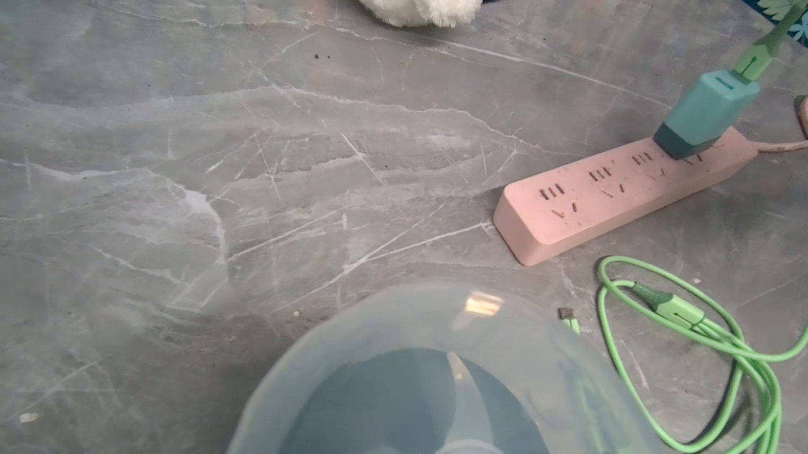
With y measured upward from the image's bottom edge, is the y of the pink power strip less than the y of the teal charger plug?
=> yes
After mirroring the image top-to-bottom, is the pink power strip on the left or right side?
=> right
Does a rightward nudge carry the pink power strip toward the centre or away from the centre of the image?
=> away from the centre
